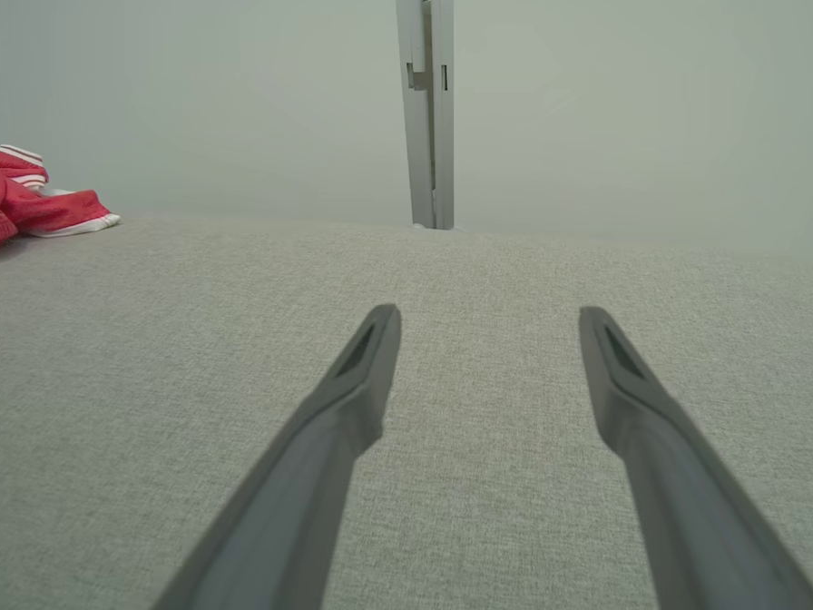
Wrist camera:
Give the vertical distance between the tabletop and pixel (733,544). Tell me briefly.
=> Measured up from the tabletop, pixel (733,544) is at 0.143 metres.
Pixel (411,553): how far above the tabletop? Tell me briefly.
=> Measured up from the tabletop, pixel (411,553) is at 0.000 metres.
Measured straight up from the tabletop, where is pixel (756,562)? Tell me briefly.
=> Measured up from the tabletop, pixel (756,562) is at 0.144 metres.
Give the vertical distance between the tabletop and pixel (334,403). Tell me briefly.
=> Relative to the tabletop, the height of pixel (334,403) is 0.140 metres.
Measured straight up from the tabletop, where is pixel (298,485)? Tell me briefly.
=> Measured up from the tabletop, pixel (298,485) is at 0.141 metres.
